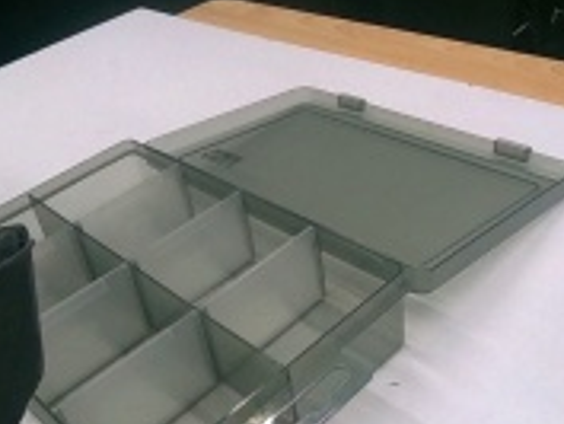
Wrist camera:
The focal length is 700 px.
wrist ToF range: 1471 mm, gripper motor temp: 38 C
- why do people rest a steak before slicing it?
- Resting helps the meat hold on to its juices when it's cut.
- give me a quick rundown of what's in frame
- An open, see-through grey plastic organizer with empty compartments sits on a white surface, with a dark object at the left edge and a strip of wood behind.
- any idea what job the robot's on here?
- Unclear, maybe sorting parts into compartments
- depth of the spot at pixel column 540, row 11
No need to be exact.
- From the look of it, the spot at pixel column 540, row 11 is 183cm from the camera.
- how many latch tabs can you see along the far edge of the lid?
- Two
- Okay, how far behind the spot at pixel column 17, row 339 does the box seen at column 227, row 291 sit? No need to be exact.
- Relative to the camera, the box seen at column 227, row 291 is deeper than the spot at pixel column 17, row 339 by 19cm.
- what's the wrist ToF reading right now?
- The wrist ToF reads 1471 mm.
